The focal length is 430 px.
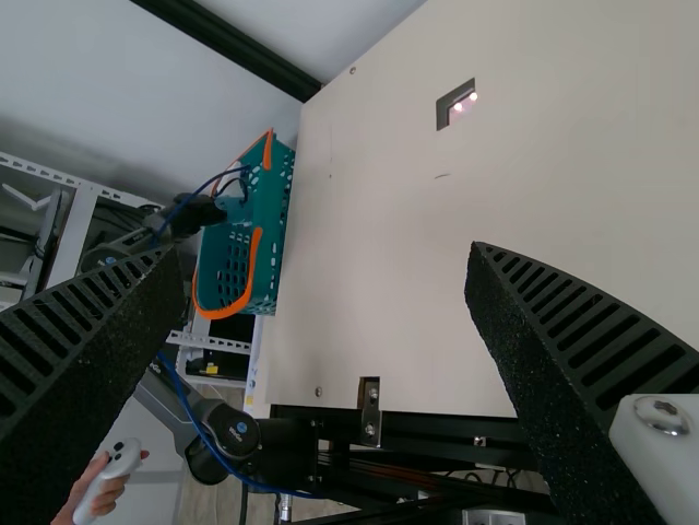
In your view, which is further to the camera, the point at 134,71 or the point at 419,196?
the point at 134,71

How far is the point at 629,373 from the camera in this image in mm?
68

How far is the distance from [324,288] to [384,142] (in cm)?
24.1

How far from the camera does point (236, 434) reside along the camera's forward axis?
518 millimetres

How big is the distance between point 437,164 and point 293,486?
466 mm

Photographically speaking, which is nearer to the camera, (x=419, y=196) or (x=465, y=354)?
(x=465, y=354)

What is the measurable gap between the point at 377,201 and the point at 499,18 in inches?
10.99

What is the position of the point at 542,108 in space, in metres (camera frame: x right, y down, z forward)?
(0.203, -0.162, 0.450)

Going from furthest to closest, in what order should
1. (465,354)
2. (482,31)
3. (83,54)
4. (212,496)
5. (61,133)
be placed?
1. (212,496)
2. (61,133)
3. (83,54)
4. (482,31)
5. (465,354)

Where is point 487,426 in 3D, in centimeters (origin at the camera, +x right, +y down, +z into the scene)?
(13.1, 15.7, 40.8)

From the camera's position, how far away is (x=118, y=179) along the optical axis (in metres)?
1.371

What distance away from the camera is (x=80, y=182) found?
3.873 feet

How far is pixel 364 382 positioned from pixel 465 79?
41.2 centimetres

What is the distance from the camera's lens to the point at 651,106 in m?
0.368

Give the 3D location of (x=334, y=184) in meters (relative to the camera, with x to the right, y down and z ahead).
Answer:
(-0.026, -0.132, 0.730)

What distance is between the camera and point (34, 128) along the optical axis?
113.6 cm

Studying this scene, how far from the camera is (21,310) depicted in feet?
0.261

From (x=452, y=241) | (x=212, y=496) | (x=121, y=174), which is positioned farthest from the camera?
(x=212, y=496)

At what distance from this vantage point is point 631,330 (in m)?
0.075

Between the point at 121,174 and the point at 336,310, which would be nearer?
the point at 336,310

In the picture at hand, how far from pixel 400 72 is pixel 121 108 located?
0.745 metres

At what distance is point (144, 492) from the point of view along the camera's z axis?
2.429 m

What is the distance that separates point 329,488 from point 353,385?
5.54 inches
